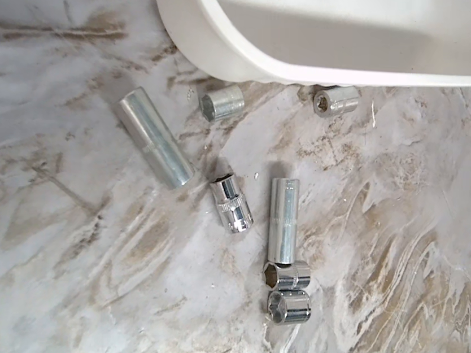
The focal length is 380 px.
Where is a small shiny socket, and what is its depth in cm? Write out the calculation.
Position in the image: (234, 209)
Edge pixels: (221, 177), (241, 232)
Size in pixels = √((241 - 221)² + (232 - 177)²) = 59 px
Real size ≈ 3.0 cm
Depth = focal length × real size / size in pixels = 380 × 3.0 / 59 = 19.3 cm
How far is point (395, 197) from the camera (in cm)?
29.6
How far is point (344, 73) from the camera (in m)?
0.17
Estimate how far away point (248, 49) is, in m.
0.14
